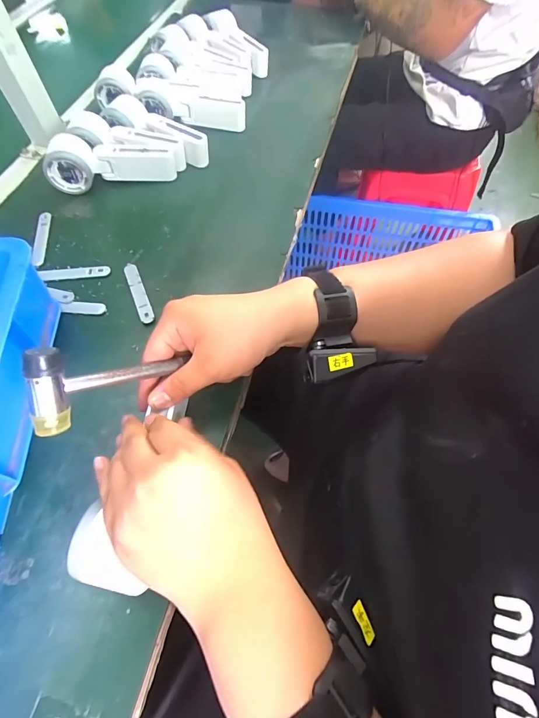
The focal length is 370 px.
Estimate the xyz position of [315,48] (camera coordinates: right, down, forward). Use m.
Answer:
(0.089, -0.606, 0.726)

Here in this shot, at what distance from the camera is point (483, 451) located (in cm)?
24.1

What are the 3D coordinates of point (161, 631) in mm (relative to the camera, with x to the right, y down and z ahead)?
(-82, 208, 285)

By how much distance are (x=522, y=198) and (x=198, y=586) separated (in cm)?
196.8

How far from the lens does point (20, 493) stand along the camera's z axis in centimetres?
32.4

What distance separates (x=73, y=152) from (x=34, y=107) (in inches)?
4.67

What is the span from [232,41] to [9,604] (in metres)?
0.844

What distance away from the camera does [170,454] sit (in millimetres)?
228

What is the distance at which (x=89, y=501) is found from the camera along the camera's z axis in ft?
1.056

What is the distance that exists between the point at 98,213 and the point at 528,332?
507mm

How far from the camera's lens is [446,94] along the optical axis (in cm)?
82.6

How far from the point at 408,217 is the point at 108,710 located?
3.575 ft

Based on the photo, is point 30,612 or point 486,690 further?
point 30,612

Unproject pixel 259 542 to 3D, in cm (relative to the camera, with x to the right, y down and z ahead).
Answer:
(-0.6, 11.4, 23.3)

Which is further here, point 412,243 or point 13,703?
point 412,243

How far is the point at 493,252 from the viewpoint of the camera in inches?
14.09

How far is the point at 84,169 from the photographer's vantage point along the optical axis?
1.624 ft

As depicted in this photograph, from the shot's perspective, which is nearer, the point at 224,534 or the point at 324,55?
the point at 224,534

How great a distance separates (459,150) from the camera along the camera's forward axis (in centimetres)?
91.5

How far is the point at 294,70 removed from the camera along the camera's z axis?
0.695 m

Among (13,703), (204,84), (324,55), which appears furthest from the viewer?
(324,55)

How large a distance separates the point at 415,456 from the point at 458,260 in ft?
0.641

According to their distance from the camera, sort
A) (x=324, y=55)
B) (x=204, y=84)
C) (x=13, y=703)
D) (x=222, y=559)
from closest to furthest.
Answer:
(x=222, y=559) < (x=13, y=703) < (x=204, y=84) < (x=324, y=55)
